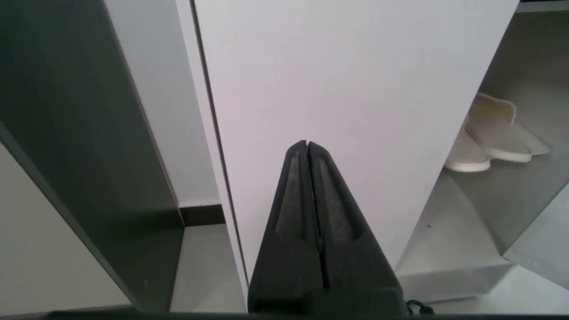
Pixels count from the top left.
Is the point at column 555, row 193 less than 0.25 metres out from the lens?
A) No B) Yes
A) No
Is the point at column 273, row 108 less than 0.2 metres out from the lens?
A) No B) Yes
A) No
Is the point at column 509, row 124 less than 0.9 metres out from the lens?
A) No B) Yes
B) Yes
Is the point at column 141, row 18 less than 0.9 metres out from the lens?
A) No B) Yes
B) Yes
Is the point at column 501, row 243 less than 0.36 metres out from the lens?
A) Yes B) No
B) No
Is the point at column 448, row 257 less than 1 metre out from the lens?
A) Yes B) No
A) Yes
